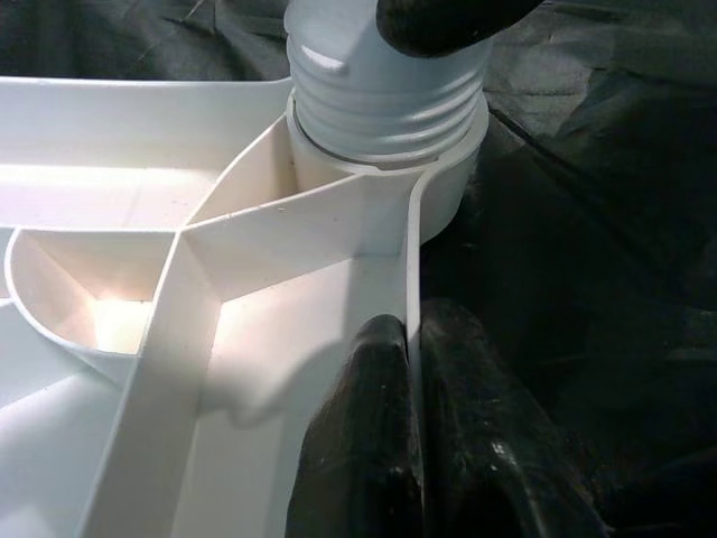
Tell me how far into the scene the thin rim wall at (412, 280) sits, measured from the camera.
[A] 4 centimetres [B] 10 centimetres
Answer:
[B] 10 centimetres
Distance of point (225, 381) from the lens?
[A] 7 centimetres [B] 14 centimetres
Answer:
[B] 14 centimetres
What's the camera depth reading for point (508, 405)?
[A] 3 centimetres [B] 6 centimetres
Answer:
[B] 6 centimetres
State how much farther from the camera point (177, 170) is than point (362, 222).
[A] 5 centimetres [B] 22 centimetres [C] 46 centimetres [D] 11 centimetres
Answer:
[A] 5 centimetres
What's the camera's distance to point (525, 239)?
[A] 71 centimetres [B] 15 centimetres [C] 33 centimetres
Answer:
[B] 15 centimetres
